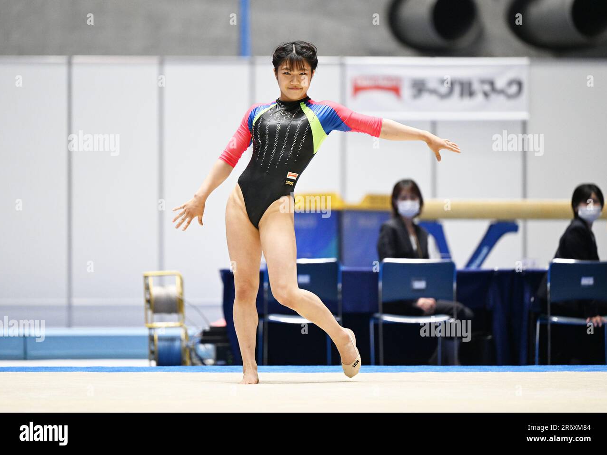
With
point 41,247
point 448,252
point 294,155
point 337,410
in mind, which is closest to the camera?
point 337,410

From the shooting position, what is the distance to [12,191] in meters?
18.8

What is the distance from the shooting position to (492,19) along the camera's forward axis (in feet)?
64.9

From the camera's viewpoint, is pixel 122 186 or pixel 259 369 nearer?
pixel 259 369

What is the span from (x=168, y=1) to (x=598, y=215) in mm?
10691

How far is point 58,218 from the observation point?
18.9 metres

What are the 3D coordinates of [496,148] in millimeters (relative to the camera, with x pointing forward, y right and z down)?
(18997, 2500, -1022)

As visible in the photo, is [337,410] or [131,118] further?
[131,118]

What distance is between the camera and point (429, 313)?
9.58 meters

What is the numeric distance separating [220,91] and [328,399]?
1473cm

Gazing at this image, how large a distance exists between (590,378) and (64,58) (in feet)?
45.4

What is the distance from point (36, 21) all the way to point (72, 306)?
3753 millimetres

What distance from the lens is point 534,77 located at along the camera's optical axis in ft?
62.1

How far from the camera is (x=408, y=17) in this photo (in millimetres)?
18936

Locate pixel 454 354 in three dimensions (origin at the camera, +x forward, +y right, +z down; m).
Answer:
(9.94, 1.02, 0.86)

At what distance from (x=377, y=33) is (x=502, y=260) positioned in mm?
3462

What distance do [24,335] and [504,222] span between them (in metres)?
5.04

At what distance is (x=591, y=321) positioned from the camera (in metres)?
9.33

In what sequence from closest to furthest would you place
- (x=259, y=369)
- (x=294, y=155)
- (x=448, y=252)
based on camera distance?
(x=294, y=155) < (x=259, y=369) < (x=448, y=252)

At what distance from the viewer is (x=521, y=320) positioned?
10.2 metres

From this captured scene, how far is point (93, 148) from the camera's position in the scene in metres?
19.2

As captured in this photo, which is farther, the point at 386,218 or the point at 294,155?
the point at 386,218

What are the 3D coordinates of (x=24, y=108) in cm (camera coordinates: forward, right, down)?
(1883, -359, -153)
